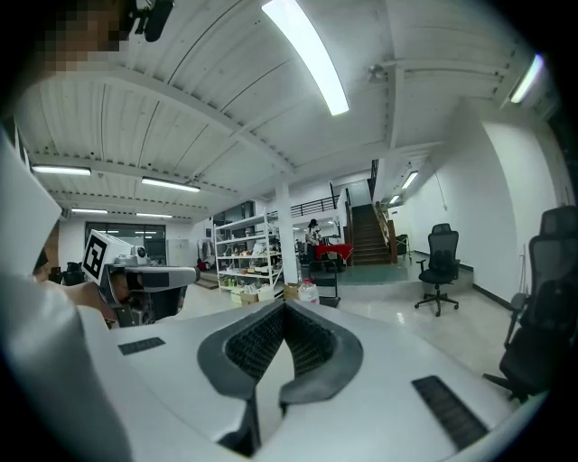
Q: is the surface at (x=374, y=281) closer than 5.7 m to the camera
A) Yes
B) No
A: A)
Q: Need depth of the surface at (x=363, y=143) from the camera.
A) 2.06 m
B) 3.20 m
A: A)
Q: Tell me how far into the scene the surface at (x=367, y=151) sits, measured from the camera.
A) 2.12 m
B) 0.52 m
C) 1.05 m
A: A)
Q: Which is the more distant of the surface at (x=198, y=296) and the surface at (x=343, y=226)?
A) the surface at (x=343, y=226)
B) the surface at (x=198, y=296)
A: A)
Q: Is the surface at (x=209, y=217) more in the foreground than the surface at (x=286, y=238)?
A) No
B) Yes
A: A)
